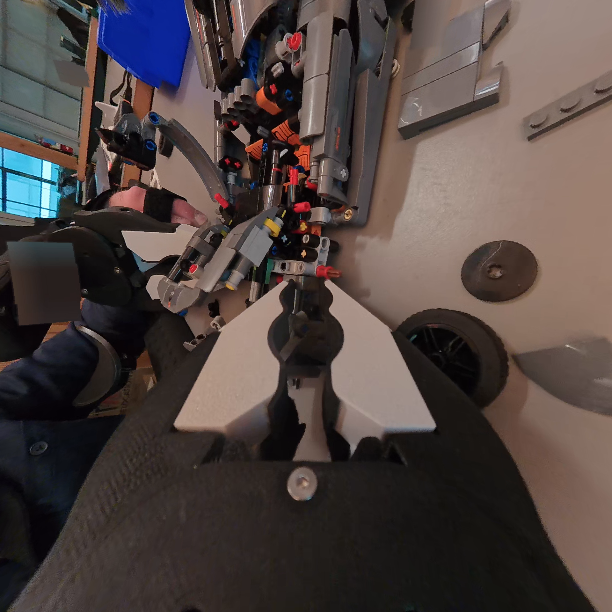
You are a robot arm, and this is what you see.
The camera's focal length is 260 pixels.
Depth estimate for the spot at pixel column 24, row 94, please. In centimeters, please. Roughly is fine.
424 centimeters.

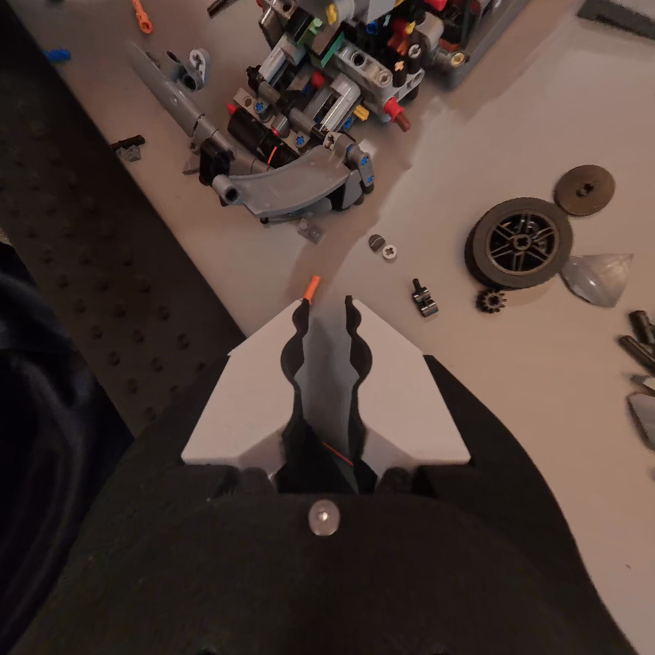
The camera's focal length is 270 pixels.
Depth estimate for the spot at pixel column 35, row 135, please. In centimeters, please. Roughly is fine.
18 centimeters.

